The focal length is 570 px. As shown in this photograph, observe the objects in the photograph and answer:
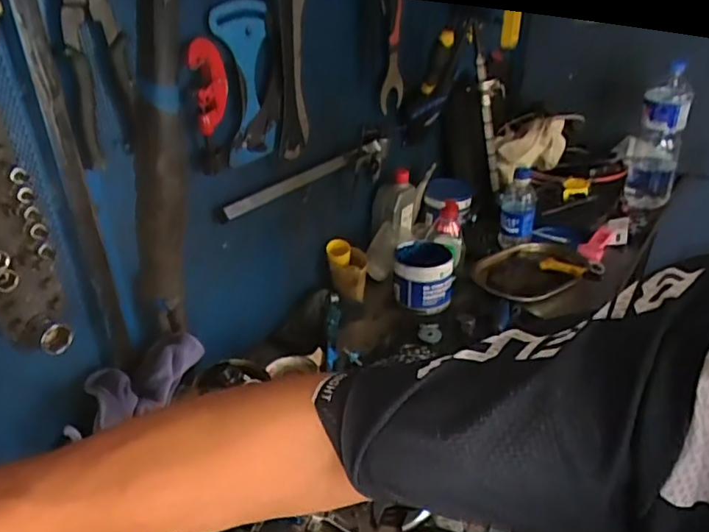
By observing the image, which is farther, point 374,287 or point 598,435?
point 374,287

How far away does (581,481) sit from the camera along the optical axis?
26.1 centimetres

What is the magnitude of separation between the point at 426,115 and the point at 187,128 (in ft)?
1.900

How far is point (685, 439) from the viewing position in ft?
0.765

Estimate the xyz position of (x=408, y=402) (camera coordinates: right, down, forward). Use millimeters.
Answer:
(28, 71, 297)

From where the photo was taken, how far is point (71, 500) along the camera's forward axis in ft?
1.038

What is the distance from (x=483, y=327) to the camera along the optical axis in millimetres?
989

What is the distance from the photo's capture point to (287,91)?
2.495 feet

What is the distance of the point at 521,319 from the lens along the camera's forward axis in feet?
3.150

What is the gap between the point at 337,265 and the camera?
978 millimetres

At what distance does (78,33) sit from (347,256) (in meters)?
0.559

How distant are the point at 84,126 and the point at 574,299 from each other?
2.768 feet

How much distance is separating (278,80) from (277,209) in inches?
7.14

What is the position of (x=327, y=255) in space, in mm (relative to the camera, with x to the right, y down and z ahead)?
(-48, -18, 982)

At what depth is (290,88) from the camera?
0.765m

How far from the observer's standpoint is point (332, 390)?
33.1cm

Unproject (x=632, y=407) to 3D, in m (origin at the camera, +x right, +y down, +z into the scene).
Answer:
(0.114, 0.058, 0.244)

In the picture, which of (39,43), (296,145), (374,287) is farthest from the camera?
(374,287)

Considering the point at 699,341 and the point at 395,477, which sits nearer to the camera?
the point at 699,341

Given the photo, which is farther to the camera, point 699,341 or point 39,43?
point 39,43

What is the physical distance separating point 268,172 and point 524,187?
565mm

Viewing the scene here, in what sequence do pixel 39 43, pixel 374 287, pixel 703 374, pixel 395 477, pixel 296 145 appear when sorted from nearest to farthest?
1. pixel 703 374
2. pixel 395 477
3. pixel 39 43
4. pixel 296 145
5. pixel 374 287

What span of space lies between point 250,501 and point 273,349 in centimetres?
56.5
